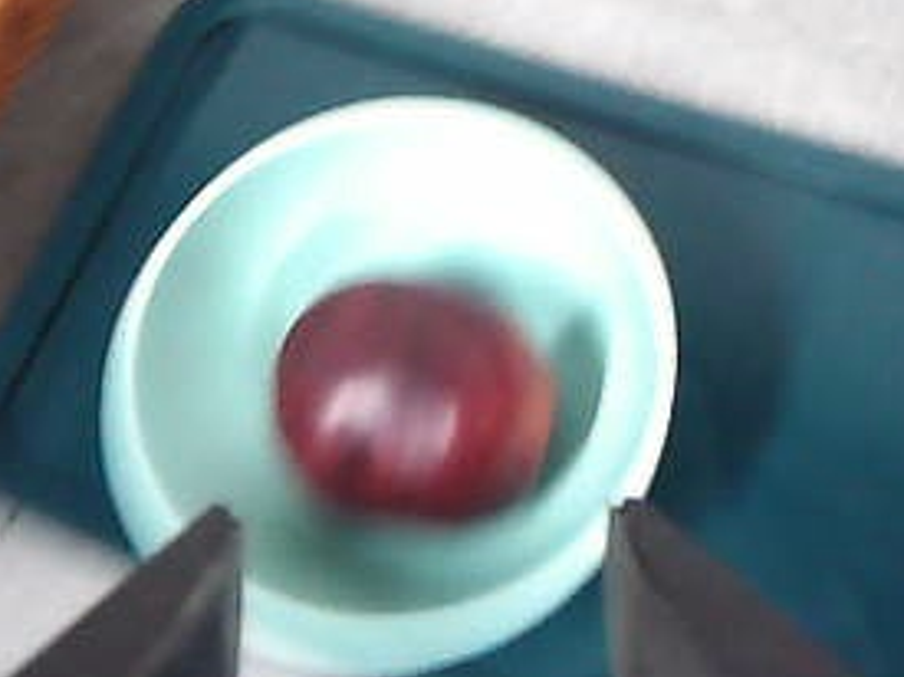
width (the dark maroon plum located at x=415, y=399): 6.1 cm
camera depth of the dark maroon plum located at x=415, y=399: 30.5 cm
the teal bowl located at x=202, y=330 range from camera: 34.0 cm
